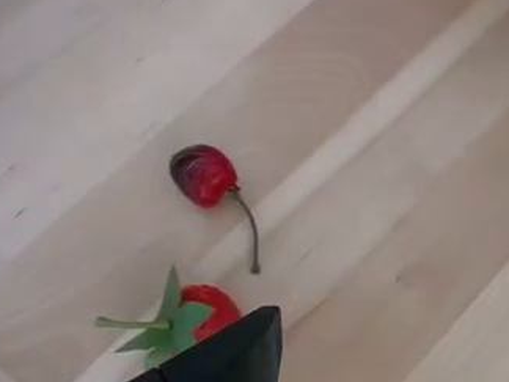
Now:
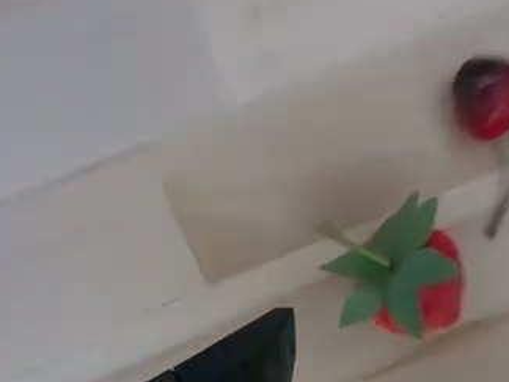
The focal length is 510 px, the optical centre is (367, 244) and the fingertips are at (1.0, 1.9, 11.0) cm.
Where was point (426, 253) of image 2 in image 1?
[187, 306]
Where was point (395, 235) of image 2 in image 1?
[168, 302]
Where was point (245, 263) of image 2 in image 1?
[69, 374]
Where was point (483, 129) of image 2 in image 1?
[202, 200]
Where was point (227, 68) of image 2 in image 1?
out of view
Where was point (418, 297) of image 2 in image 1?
[194, 338]
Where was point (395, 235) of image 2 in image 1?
[167, 302]
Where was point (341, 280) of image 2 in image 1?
[143, 354]
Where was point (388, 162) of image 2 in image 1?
[147, 251]
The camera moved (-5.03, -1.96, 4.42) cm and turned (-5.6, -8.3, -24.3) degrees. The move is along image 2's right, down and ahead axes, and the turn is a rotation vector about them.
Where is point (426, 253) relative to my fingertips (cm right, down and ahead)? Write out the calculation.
Same point in image 1: (187, 306)
Lens distortion: small
With the camera's turn undone = (187, 306) rotated by (5.6, 8.3, 24.3) degrees = (266, 195)
Disparity in x = 266 - 426 = -160 px
Pixels from centre = 266 - 367 = -101 px
Depth = (focal length · move right - pixels from centre · move ahead) / disparity = (510 · (-5.03) - (-101) · 4.42) / (-160) = (-2565.3 - (-446.42)) / (-160) = -2118.88 / (-160) = 13.2 cm
Right of the camera = (x - centre x) · depth / focal length = (426 - 367) · 13.2 / 510 = 1.5 cm
Down from the camera = (y - centre y) · depth / focal length = (253 - 244) · 13.2 / 510 = 0.2 cm
From the fingertips = (right, down, depth) - fingertips = (1.5, 0.2, 13.2) - (1.0, 1.9, 11.0) = (0.5, -1.7, 2.2) cm
Would closing now pinch that exact spot? no
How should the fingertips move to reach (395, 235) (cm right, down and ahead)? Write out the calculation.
Same point in image 1: (168, 302)
Lens distortion: small
With the camera's turn undone = (168, 302) rotated by (5.6, 8.3, 24.3) degrees = (251, 184)
Disparity in x = 251 - 395 = -144 px
Pixels from centre = 251 - 367 = -116 px
Depth = (focal length · move right - pixels from centre · move ahead) / disparity = (510 · (-5.03) - (-116) · 4.42) / (-144) = (-2565.3 - (-512.72)) / (-144) = -2052.58 / (-144) = 14.3 cm
Right of the camera = (x - centre x) · depth / focal length = (395 - 367) · 14.3 / 510 = 0.8 cm
Down from the camera = (y - centre y) · depth / focal length = (235 - 244) · 14.3 / 510 = -0.3 cm
From the fingertips = (right, down, depth) - fingertips = (0.8, -0.3, 14.3) - (1.0, 1.9, 11.0) = (-0.2, -2.2, 3.3) cm
Would closing now pinch that exact spot? no
